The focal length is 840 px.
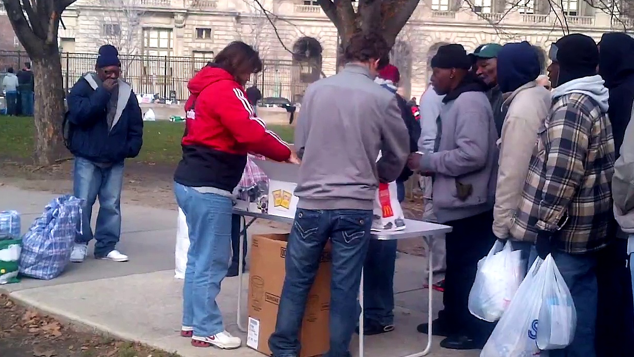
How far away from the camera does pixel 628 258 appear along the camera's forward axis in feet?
14.5

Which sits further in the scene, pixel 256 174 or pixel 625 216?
pixel 256 174

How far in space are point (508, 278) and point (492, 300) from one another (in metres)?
0.15

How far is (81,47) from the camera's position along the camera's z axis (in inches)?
2198

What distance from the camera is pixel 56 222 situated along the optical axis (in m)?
6.99

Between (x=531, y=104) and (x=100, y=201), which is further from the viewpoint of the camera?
(x=100, y=201)

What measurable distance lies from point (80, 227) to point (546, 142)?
4608mm

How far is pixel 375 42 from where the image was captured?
4.61 m

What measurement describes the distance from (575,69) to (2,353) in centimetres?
397

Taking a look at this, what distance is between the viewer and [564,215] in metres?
4.20

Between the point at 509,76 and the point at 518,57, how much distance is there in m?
0.12

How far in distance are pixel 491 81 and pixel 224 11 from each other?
50407 mm

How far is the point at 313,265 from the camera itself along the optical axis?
458 centimetres

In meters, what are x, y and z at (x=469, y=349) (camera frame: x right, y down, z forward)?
(0.99, 1.11, 5.41)

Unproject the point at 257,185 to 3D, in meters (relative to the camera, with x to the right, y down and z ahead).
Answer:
(-0.42, 0.05, 5.81)

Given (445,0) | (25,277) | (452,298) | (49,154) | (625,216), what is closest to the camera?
(625,216)

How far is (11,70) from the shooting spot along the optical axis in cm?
3167

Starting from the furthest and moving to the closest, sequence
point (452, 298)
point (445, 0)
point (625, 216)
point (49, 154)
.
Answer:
point (445, 0) → point (49, 154) → point (452, 298) → point (625, 216)

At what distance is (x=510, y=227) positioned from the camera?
4499mm

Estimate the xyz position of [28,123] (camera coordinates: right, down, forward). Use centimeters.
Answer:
(-870, -166, 2523)

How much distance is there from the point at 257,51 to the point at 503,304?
2.35 metres

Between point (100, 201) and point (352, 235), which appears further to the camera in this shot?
point (100, 201)

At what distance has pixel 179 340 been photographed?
18.0 feet
